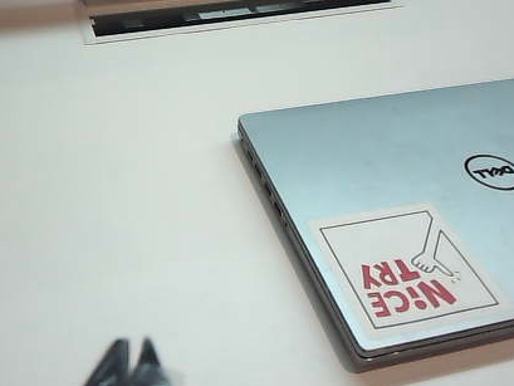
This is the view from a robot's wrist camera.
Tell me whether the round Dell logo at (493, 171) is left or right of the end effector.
Right.
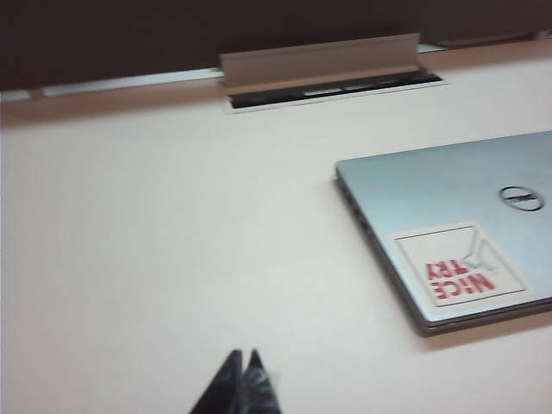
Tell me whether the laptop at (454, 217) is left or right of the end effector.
Right.
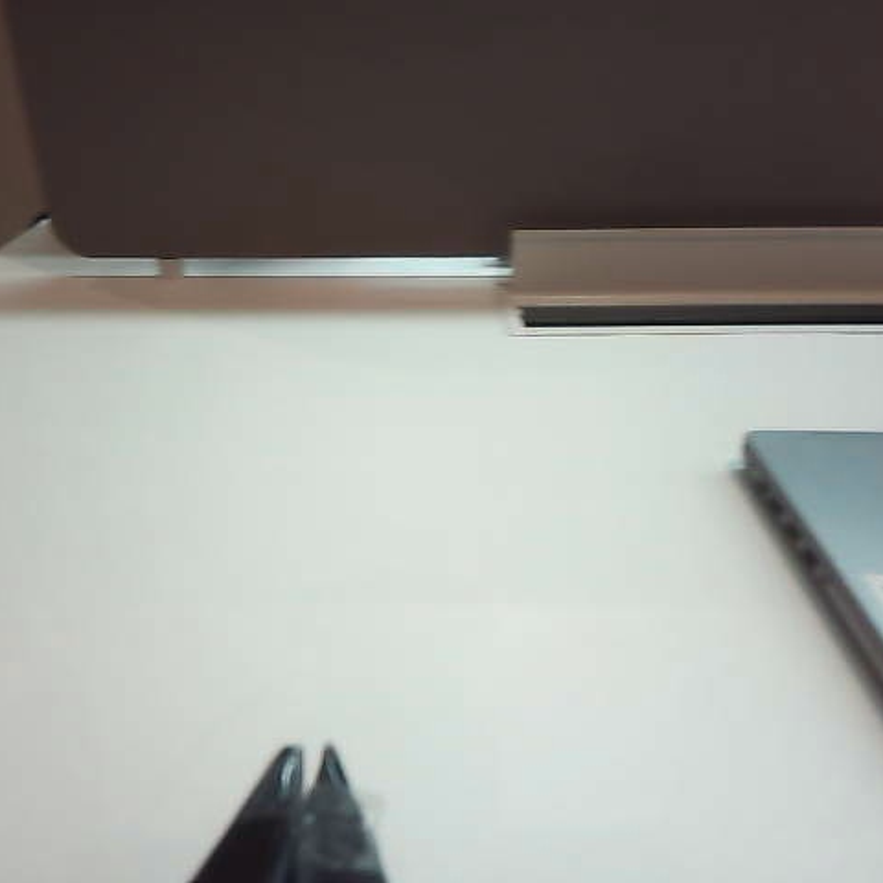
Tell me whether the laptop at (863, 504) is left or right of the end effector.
Right.
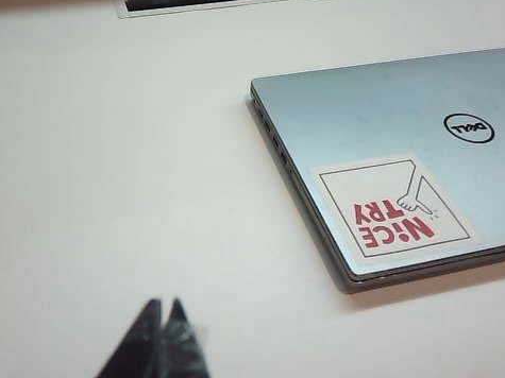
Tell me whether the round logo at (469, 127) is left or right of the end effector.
Right.
